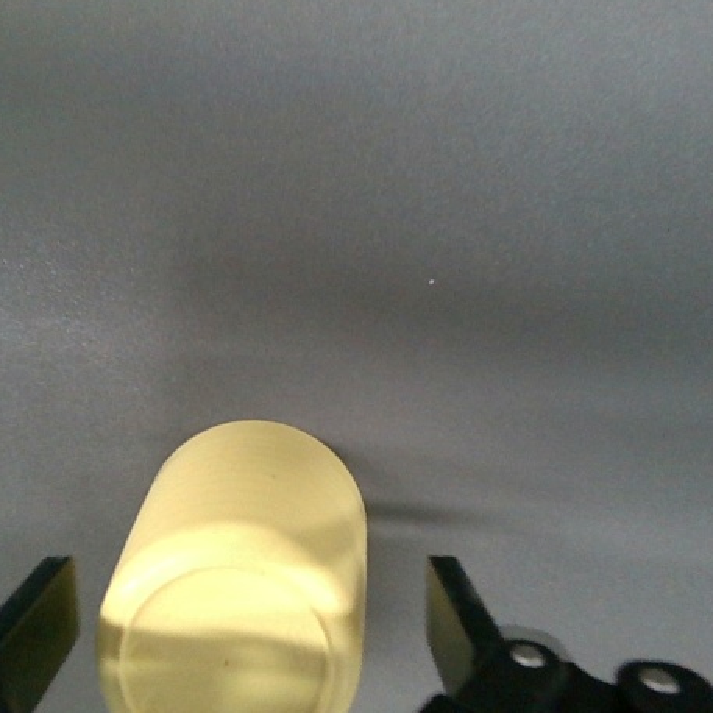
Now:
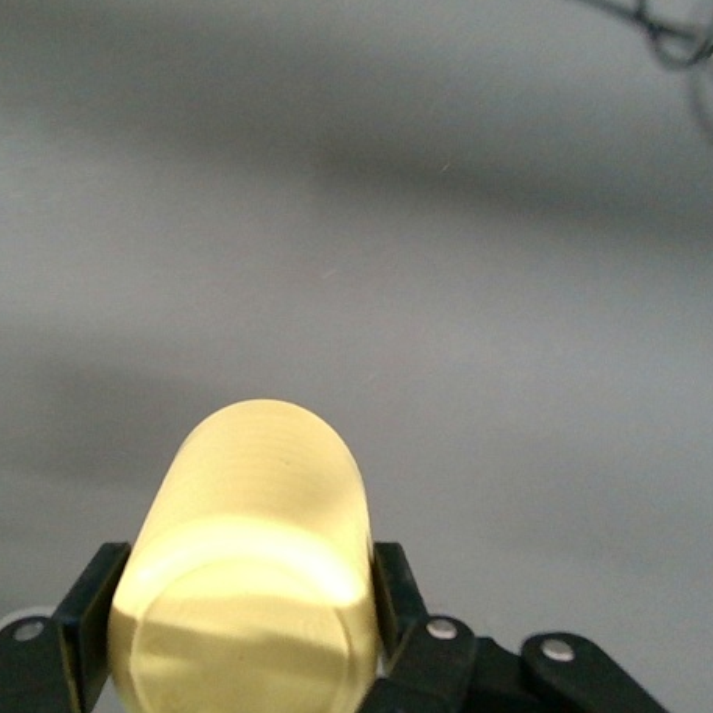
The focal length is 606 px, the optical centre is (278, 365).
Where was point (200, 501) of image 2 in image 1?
moved
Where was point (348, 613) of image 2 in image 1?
moved
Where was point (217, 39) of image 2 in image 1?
out of view
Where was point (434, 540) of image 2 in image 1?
out of view
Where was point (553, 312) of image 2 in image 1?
[686, 557]
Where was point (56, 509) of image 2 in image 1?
out of view
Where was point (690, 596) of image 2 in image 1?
out of view
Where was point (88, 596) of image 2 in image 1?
on the gripper
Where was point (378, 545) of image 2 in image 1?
on the gripper
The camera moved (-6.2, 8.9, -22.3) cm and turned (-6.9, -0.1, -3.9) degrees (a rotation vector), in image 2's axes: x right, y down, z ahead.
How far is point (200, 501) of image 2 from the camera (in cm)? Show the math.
Match in image 1: it moved, so can't triangulate
Depth ≈ 13.7 cm
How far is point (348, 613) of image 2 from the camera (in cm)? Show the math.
Match in image 1: it moved, so can't triangulate
Depth ≈ 12.5 cm
